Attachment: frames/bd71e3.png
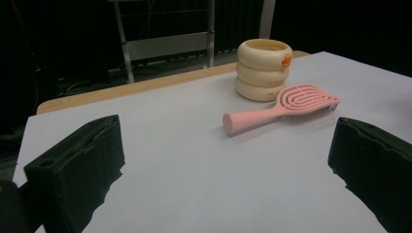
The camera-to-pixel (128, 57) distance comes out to 1658 mm.
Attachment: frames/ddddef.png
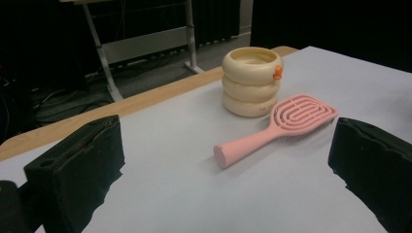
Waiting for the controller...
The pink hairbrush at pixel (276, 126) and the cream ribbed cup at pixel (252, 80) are 80 mm apart.
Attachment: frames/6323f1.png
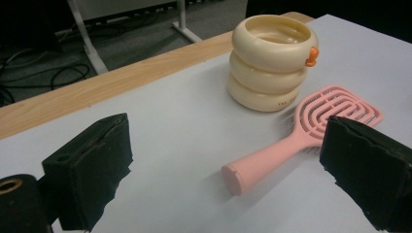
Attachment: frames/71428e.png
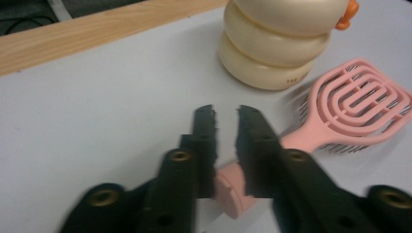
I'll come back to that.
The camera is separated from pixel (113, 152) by 164 mm.
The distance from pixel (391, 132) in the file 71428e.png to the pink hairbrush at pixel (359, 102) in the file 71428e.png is 34 mm.
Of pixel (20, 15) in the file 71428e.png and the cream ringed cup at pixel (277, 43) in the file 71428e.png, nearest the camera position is the cream ringed cup at pixel (277, 43) in the file 71428e.png.
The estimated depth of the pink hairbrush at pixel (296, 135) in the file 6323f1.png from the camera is 232 mm.
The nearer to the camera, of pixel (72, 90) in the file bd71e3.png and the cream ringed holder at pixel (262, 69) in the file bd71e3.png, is the cream ringed holder at pixel (262, 69) in the file bd71e3.png.
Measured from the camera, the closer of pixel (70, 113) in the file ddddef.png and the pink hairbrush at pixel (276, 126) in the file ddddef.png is the pink hairbrush at pixel (276, 126) in the file ddddef.png.
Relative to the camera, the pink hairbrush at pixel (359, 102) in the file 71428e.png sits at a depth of 184 mm.
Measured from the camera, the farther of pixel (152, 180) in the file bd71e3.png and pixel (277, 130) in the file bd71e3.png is pixel (277, 130) in the file bd71e3.png.
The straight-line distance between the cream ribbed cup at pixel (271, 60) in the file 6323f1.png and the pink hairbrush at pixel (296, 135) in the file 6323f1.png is 87 mm.
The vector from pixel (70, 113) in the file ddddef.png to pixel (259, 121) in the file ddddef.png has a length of 1593 mm.
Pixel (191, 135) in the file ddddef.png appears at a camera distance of 347 mm.
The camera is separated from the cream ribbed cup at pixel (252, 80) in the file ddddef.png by 331 mm.
